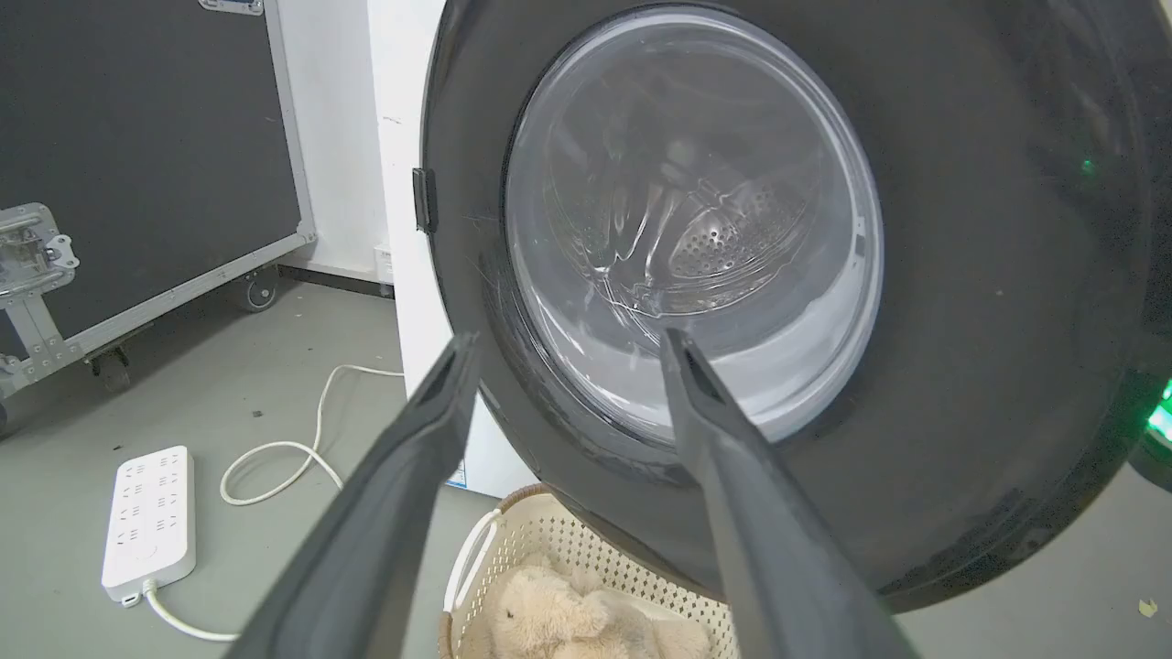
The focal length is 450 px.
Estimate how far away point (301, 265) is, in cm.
127.2
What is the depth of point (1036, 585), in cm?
61.6
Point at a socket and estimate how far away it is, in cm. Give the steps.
Location: (152, 511)
Edge pixels: (109, 525), (193, 525)
Size in pixels = 193 - 109 = 84 px
Actual size ≈ 11.5 cm
Depth = focal length * actual size / size in pixels = 450 * 11.5 / 84 = 61.6 cm
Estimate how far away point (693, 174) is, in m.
0.423
